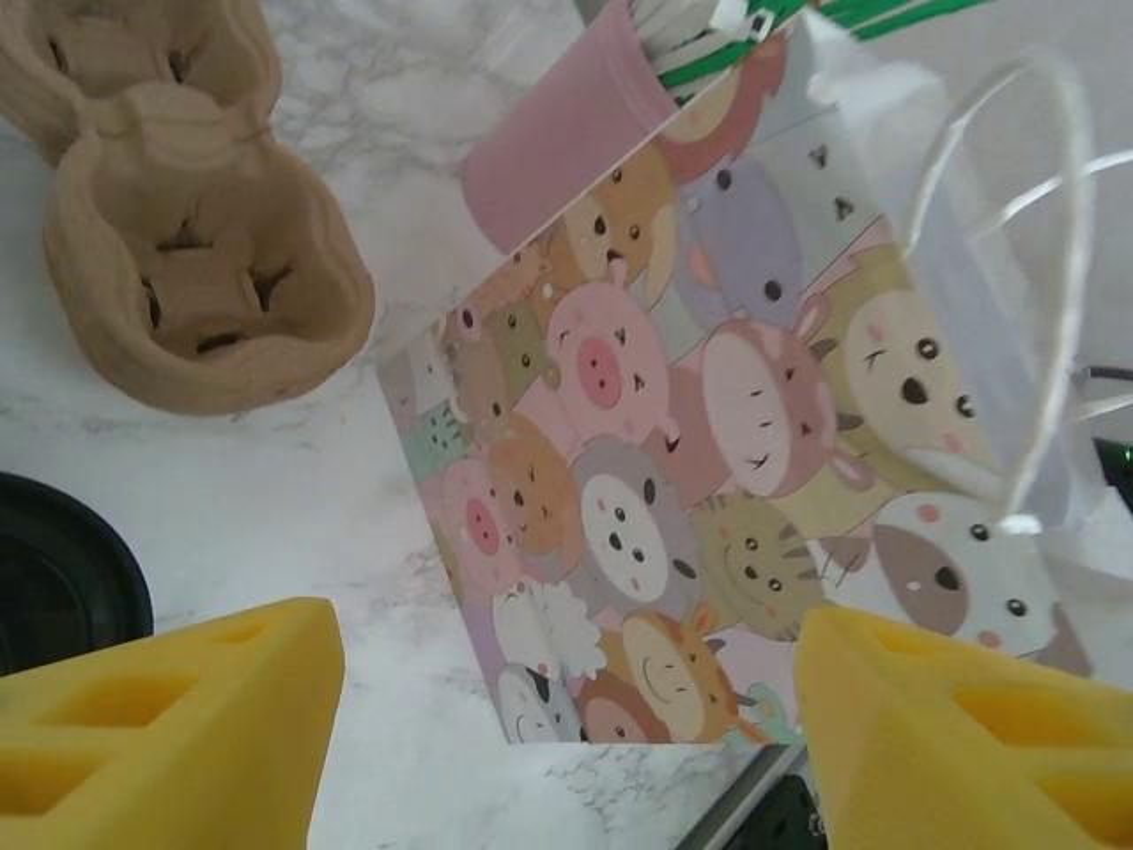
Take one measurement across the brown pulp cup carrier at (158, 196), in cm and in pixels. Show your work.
True size ≈ 9.6 cm
Opposite edges: (45, 243), (279, 147)
Size in the image = √((279 − 45)² + (243 − 147)²) = 253 px
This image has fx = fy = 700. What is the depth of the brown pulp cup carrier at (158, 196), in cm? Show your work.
Distance from the camera = focal length × true size ÷ size in the image = 700 × 9.6 ÷ 253 = 26.6 cm
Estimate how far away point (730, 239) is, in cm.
20.5
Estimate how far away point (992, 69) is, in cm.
50.1
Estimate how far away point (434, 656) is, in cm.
34.3
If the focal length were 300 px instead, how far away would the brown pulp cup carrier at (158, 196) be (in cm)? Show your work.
Distance from the camera = focal length × true size ÷ size in the image = 300 × 9.6 ÷ 253 = 11.4 cm
